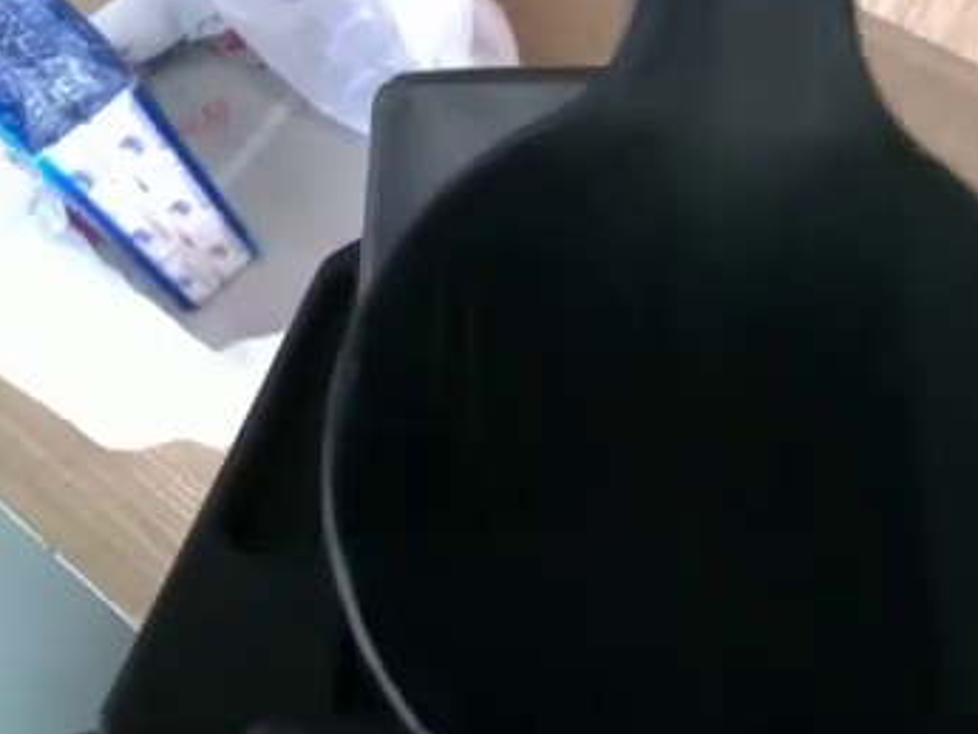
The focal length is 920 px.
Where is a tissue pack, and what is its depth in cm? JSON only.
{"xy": [43, 77], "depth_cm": 34.5}
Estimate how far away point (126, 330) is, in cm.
39.0
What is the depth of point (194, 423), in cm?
39.5
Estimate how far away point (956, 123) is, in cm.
48.8
